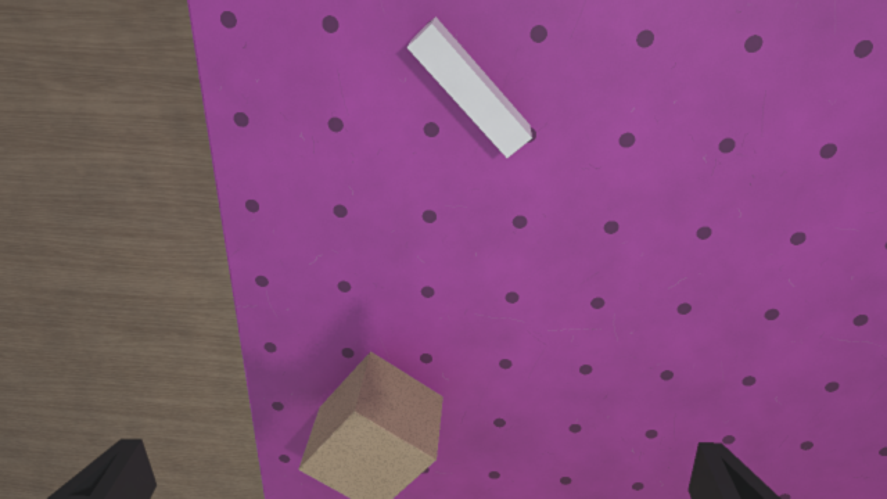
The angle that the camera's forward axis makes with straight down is 30 deg.
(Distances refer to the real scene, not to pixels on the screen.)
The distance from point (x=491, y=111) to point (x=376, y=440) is 21.9 centimeters.
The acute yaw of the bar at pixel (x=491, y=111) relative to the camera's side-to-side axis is 47 deg.
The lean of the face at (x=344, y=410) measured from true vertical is 1 deg.
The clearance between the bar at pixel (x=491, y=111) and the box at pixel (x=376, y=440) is 17.9 centimeters.
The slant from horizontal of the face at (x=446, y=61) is 0 deg.
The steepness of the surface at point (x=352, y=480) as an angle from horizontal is 0 deg.
